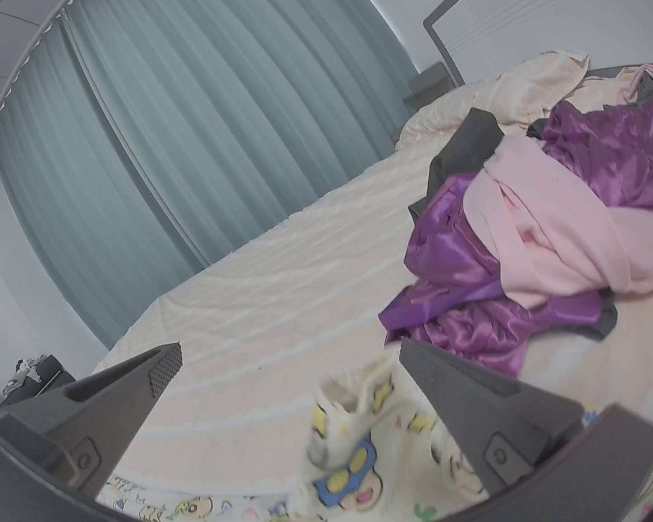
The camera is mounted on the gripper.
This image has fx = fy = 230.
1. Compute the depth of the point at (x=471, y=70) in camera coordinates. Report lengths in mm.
Close to 741mm.
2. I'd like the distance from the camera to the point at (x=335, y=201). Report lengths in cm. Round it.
80cm or so.
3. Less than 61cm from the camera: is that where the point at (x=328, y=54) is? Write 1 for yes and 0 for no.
0
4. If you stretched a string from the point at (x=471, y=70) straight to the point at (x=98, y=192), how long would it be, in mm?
Somewhere around 2250mm.
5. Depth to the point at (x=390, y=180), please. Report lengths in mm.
The point at (x=390, y=180) sits about 624mm away.
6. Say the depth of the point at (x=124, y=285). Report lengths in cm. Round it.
Roughly 136cm from the viewpoint.
